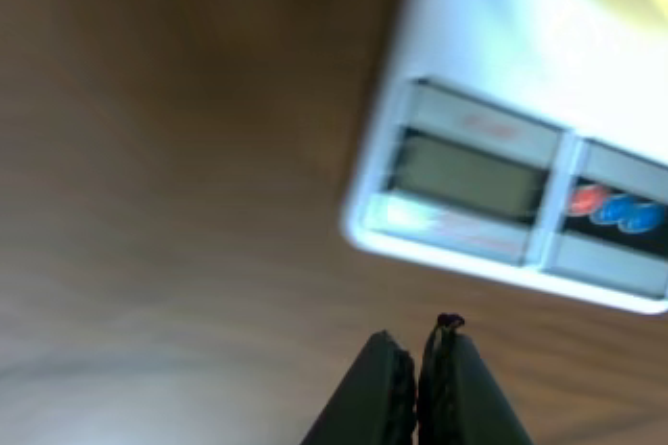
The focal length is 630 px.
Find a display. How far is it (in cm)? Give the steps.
Pixel: (446, 171)
Opposite edges: (460, 205), (477, 150)
Span in pixels = sqrt((477 - 460)^2 + (205 - 150)^2) = 58 px
Actual span ≈ 2.1 cm
Depth = focal length * actual span / span in pixels = 630 * 2.1 / 58 = 22.8 cm
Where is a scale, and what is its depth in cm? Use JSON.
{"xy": [536, 183], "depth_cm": 23.4}
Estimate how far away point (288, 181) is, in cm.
21.7
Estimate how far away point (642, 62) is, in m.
0.25
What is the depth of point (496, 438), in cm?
6.3
